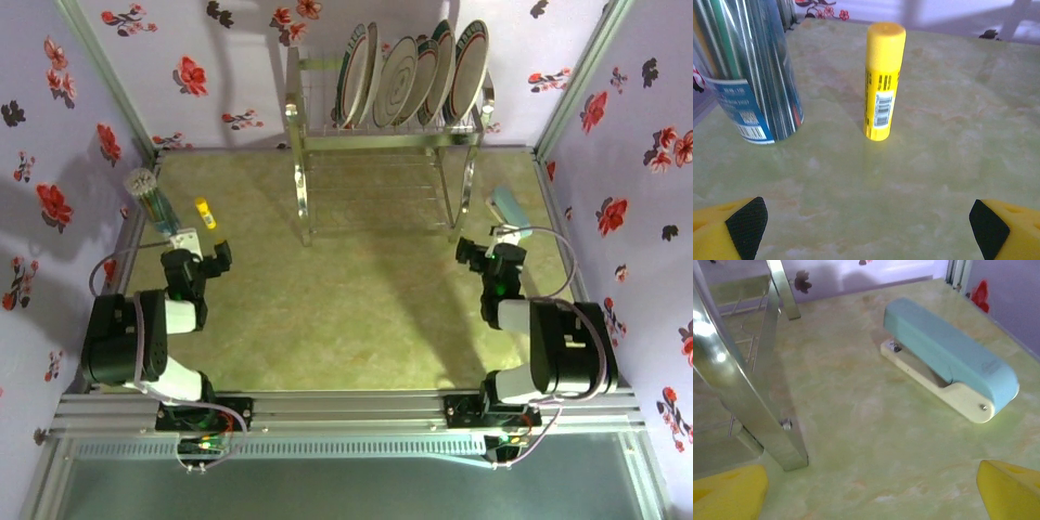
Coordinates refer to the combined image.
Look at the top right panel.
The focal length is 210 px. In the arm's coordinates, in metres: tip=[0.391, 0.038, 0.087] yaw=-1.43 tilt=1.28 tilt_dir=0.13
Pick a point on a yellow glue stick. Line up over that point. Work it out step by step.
Yellow glue stick: at (884, 81)
Spot straight below the gripper: (864, 244)
Error right in the picture ~ 0.010 m
Error up in the picture ~ 0.090 m
Picture right, in the arm's axes = (cos(yaw), sin(yaw)) = (cos(-1.43), sin(-1.43)) = (0.140, -0.990)
Picture up, in the arm's axes = (-sin(yaw), cos(yaw)) = (0.990, 0.140)
Move = error right * picture right + error up * picture up = 0.010 * (0.140, -0.990) + 0.090 * (0.990, 0.140) = (0.090, 0.003) m
Goal = tip + move = (0.391, 0.038) + (0.090, 0.003) = (0.481, 0.041) m
Distance to move = sqrt(0.090**2 + 0.003**2) = 0.090 m
Lined up already (within 0.02 m)? 0.090 >= 0.02, so no
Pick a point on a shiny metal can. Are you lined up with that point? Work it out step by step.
Shiny metal can: at (752, 70)
Spot straight below the gripper: (864, 244)
Error right in the picture ~ -0.084 m
Error up in the picture ~ 0.088 m
Picture right, in the arm's axes = (cos(yaw), sin(yaw)) = (cos(-1.43), sin(-1.43)) = (0.140, -0.990)
Picture up, in the arm's axes = (-sin(yaw), cos(yaw)) = (0.990, 0.140)
Move = error right * picture right + error up * picture up = -0.084 * (0.140, -0.990) + 0.088 * (0.990, 0.140) = (0.075, 0.095) m
Goal = tip + move = (0.391, 0.038) + (0.075, 0.095) = (0.466, 0.133) m
Distance to move = sqrt(0.075**2 + 0.095**2) = 0.121 m
Lined up (within 0.02 m)? 0.121 >= 0.02, so no
